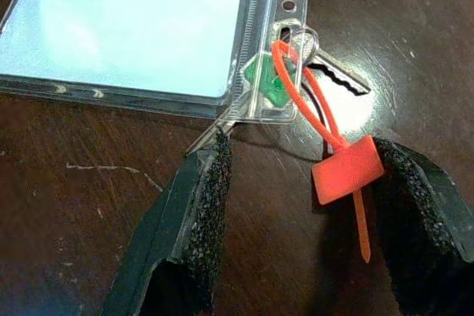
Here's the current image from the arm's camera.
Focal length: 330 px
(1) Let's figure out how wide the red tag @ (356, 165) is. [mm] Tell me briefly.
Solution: Side to side, the width of the red tag @ (356, 165) is about 14 mm.
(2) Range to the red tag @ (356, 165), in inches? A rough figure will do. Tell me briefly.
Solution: From the viewpoint of this photo, the red tag @ (356, 165) is 4 in away.
